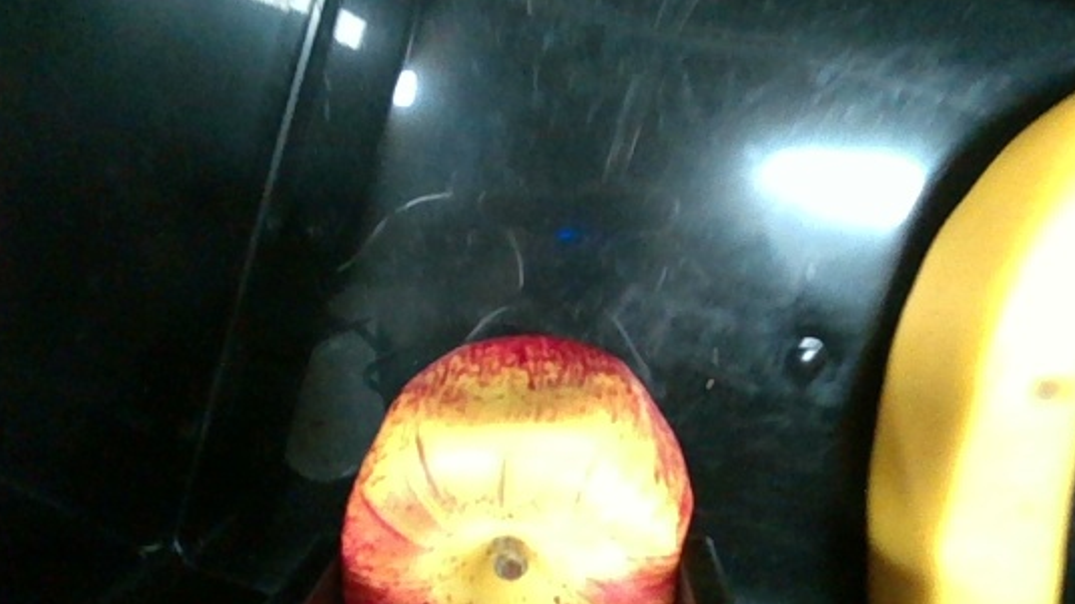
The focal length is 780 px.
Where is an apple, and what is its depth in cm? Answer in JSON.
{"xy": [520, 514], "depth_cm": 12.8}
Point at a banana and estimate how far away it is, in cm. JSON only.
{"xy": [1037, 269], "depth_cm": 16.3}
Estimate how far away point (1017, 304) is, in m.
0.164
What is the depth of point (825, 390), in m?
0.206
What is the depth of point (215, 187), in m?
0.183
